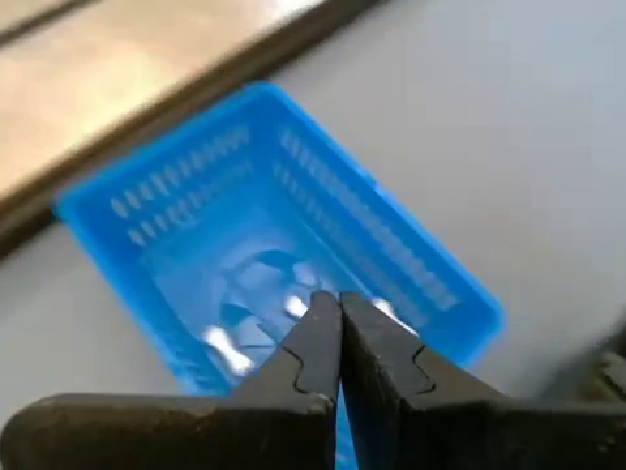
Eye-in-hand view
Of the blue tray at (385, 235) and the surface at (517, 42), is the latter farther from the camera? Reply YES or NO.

YES

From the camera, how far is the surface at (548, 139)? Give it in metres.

It's 0.292 m away.

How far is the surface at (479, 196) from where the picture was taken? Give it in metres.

Approximately 0.264 m.

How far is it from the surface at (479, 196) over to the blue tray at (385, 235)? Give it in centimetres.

~10.0 cm

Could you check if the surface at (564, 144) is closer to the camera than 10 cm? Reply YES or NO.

NO

